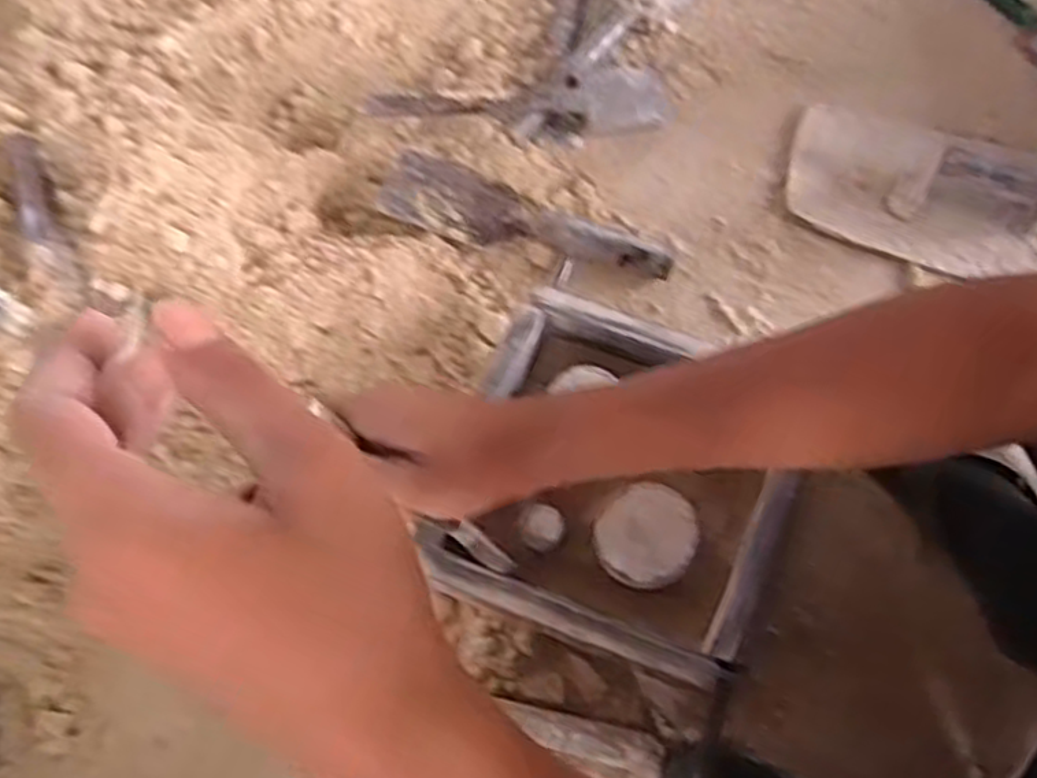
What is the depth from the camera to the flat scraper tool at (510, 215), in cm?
83.1
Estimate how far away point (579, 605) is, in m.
0.654
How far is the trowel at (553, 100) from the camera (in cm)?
84.1
